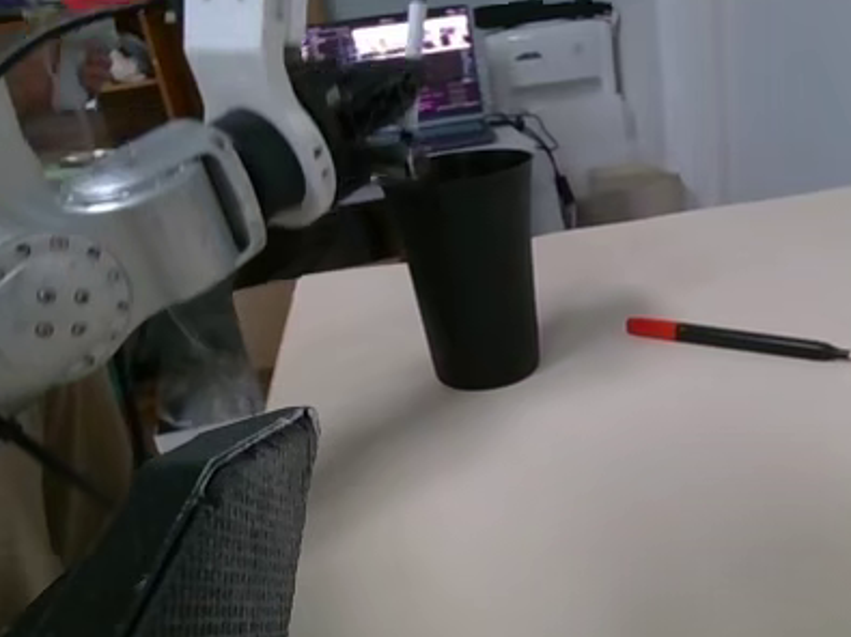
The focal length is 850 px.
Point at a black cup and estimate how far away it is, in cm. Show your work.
Pixel: (468, 334)
Endpoints: (413, 272), (531, 268)
Size in pixels = √((531 - 413)² + (272 - 268)²) = 118 px
Real size ≈ 6.2 cm
Depth = focal length × real size / size in pixels = 850 × 6.2 / 118 = 44.7 cm
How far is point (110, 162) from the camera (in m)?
0.31
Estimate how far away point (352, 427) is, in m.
0.44
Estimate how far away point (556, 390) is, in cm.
44.7
